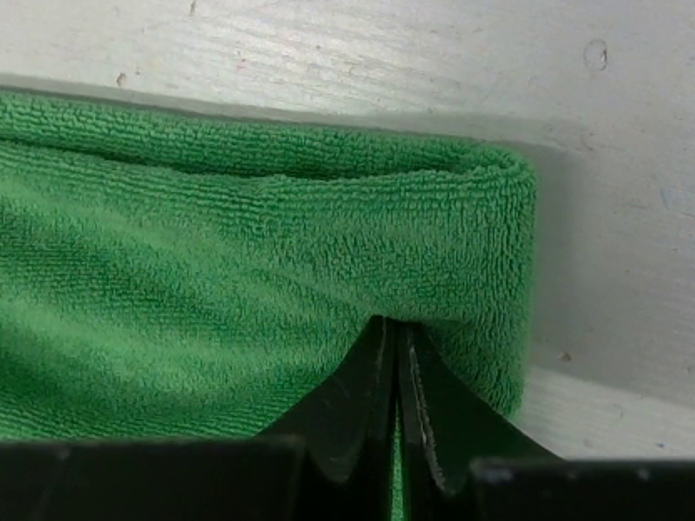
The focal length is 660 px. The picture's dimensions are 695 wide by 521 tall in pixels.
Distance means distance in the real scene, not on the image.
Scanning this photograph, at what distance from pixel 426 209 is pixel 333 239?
0.022 m

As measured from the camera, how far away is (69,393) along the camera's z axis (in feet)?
0.625

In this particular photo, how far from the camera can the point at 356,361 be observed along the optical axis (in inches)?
4.44

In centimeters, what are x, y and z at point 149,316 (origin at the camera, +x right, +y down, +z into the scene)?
(-4.8, 1.4, 16.5)

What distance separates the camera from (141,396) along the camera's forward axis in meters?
0.183

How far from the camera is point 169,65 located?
0.464 feet

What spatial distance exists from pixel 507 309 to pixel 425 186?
0.102ft

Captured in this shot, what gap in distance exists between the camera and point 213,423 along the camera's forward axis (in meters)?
0.177

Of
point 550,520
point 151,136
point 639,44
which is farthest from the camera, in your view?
point 151,136

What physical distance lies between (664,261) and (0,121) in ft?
0.489

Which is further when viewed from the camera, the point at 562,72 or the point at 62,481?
the point at 562,72

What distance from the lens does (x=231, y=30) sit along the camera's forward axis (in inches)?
5.17

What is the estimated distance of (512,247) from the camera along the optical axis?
0.123m

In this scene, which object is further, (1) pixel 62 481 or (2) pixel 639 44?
(2) pixel 639 44

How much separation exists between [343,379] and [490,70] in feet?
0.197

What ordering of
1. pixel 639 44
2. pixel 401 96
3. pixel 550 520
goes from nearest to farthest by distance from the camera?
pixel 550 520 < pixel 639 44 < pixel 401 96

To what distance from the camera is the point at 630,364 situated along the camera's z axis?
5.36 inches

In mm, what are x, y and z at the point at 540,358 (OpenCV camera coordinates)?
(43, 22, 144)

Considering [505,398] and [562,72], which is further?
[505,398]

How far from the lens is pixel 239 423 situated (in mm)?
173

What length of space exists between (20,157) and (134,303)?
4.2 centimetres

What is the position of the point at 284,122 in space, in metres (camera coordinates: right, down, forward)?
(-0.013, -0.029, 0.137)

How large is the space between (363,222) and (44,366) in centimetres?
11.2
